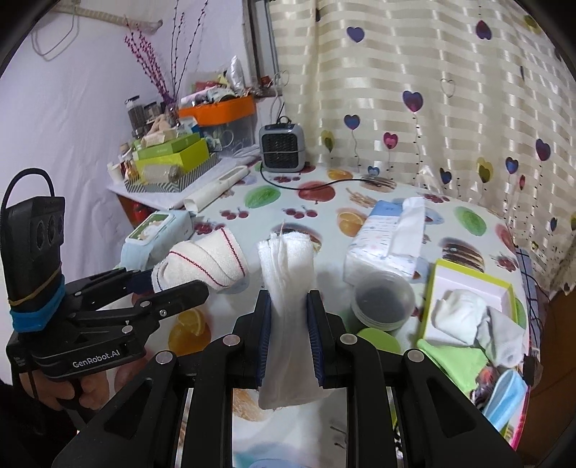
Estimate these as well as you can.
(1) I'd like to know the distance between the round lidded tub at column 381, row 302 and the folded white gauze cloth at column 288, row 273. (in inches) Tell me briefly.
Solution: roughly 5.3 in
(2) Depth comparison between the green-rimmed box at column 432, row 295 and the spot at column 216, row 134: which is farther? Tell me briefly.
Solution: The spot at column 216, row 134, by depth.
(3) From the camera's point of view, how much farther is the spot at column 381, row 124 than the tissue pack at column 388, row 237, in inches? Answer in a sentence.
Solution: It's 10.8 in deeper.
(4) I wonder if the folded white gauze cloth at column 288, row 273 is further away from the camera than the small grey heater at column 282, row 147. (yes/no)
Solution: No
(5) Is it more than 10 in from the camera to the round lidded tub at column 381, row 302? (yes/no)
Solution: No
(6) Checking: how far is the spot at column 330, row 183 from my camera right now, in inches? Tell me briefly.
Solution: Looks like 20.3 in.
